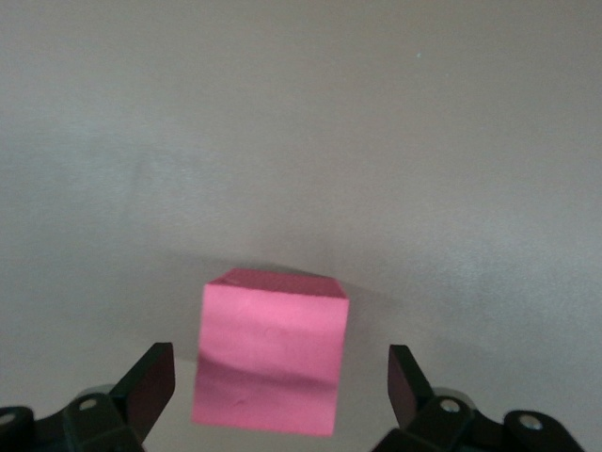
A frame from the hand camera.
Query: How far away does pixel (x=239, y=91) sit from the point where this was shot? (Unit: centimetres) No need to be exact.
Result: 21 centimetres from the camera.
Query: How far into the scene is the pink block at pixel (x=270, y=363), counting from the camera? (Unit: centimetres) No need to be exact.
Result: Around 15 centimetres.
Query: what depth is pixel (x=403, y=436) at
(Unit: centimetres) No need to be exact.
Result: Looks like 8 centimetres.
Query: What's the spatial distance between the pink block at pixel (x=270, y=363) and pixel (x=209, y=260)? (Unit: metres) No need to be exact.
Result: I get 0.08 metres.
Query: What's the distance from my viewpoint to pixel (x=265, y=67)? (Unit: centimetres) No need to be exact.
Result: It's 21 centimetres away.
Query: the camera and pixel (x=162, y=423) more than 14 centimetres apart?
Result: yep
